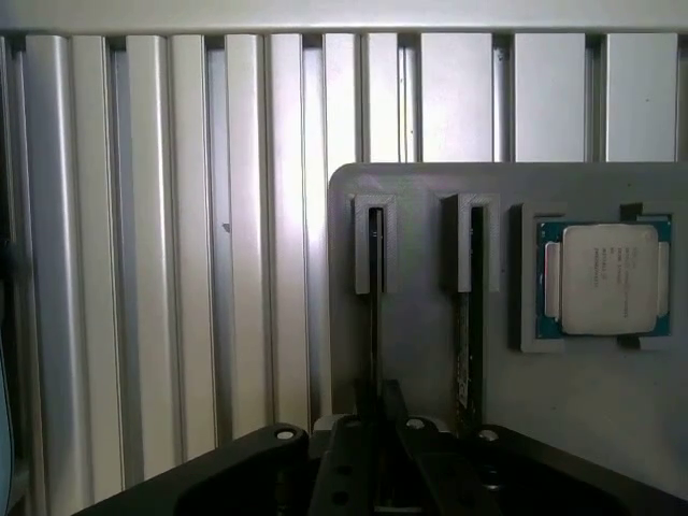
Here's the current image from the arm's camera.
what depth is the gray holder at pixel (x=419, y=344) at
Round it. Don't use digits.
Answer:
seventeen centimetres
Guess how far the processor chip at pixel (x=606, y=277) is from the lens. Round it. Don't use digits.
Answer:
sixteen centimetres
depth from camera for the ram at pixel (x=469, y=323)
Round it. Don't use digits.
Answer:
sixteen centimetres
